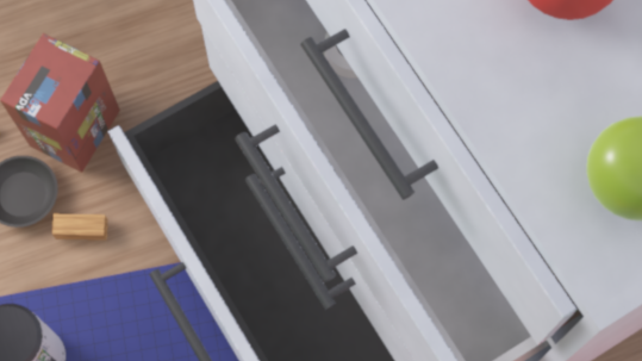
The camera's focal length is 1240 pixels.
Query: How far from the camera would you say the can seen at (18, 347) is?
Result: 1.15 metres
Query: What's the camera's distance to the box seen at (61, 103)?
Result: 1.21 metres
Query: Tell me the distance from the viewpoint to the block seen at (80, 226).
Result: 1.30 metres
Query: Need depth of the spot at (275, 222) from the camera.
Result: 1.13 metres
